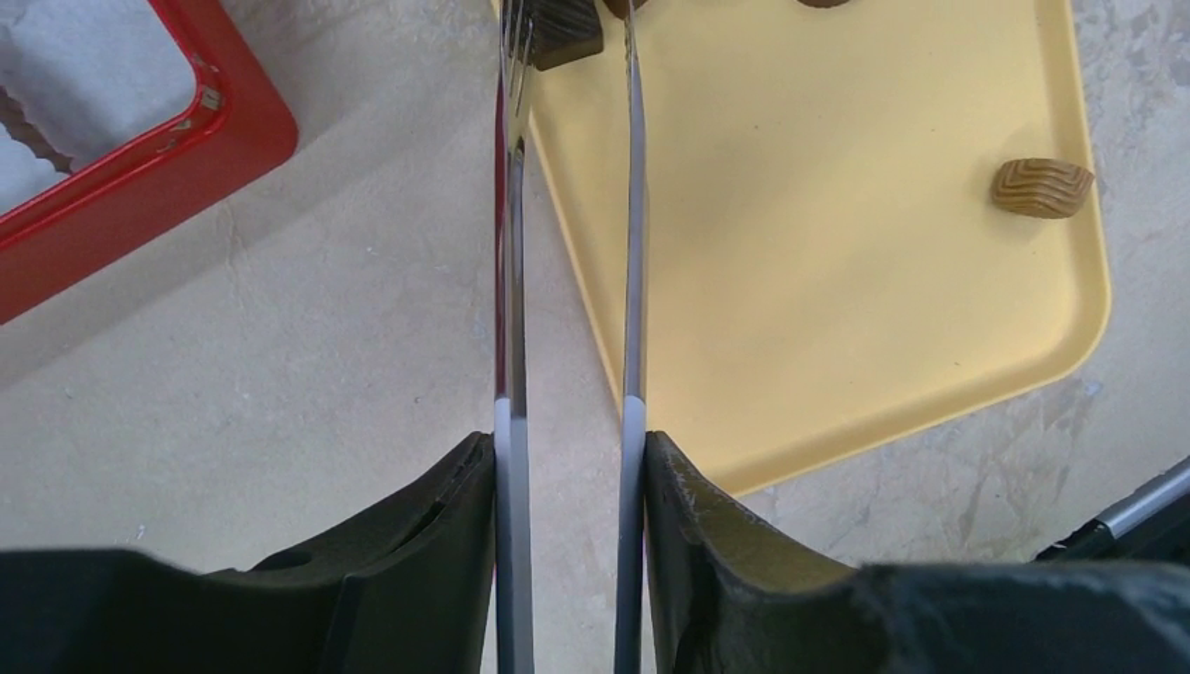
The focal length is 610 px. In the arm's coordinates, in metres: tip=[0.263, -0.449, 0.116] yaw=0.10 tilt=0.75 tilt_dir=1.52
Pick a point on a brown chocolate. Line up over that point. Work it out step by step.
Brown chocolate: pixel (1039, 186)
Spot straight below the gripper: (550, 382)
Offset right in the picture ≈ 0.190 m
Offset up in the picture ≈ 0.079 m
Picture right, in the arm's axes = (cos(yaw), sin(yaw)) = (cos(0.10), sin(0.10)) = (0.995, 0.100)
Picture up, in the arm's axes = (-sin(yaw), cos(yaw)) = (-0.100, 0.995)
Move = offset right × picture right + offset up × picture up = 0.190 × (0.995, 0.100) + 0.079 × (-0.100, 0.995) = (0.181, 0.098) m
New position = tip + move = (0.263, -0.449) + (0.181, 0.098) = (0.444, -0.351) m
Length of the move = √(0.181² + 0.098²) = 0.206 m
Lined up already (within 0.02 m)? 0.206 ≥ 0.02, so no
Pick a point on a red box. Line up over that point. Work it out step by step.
Red box: pixel (187, 162)
Spot straight below the gripper: (550, 382)
Offset right in the picture ≈ -0.109 m
Offset up in the picture ≈ 0.073 m
Picture right, in the arm's axes = (cos(yaw), sin(yaw)) = (cos(0.10), sin(0.10)) = (0.995, 0.100)
Picture up, in the arm's axes = (-sin(yaw), cos(yaw)) = (-0.100, 0.995)
Move = offset right × picture right + offset up × picture up = -0.109 × (0.995, 0.100) + 0.073 × (-0.100, 0.995) = (-0.116, 0.062) m
New position = tip + move = (0.263, -0.449) + (-0.116, 0.062) = (0.147, -0.387) m
Length of the move = √((-0.116)² + 0.062²) = 0.132 m
Lined up already (within 0.02 m)? 0.132 ≥ 0.02, so no
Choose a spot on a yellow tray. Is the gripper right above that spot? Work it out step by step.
Yellow tray: pixel (869, 305)
Spot straight below the gripper: (550, 382)
Offset right in the picture ≈ 0.136 m
Offset up in the picture ≈ 0.032 m
Picture right, in the arm's axes = (cos(yaw), sin(yaw)) = (cos(0.10), sin(0.10)) = (0.995, 0.100)
Picture up, in the arm's axes = (-sin(yaw), cos(yaw)) = (-0.100, 0.995)
Move = offset right × picture right + offset up × picture up = 0.136 × (0.995, 0.100) + 0.032 × (-0.100, 0.995) = (0.132, 0.045) m
New position = tip + move = (0.263, -0.449) + (0.132, 0.045) = (0.395, -0.404) m
Length of the move = √(0.132² + 0.045²) = 0.139 m
Lined up (within 0.02 m)? 0.139 ≥ 0.02, so no
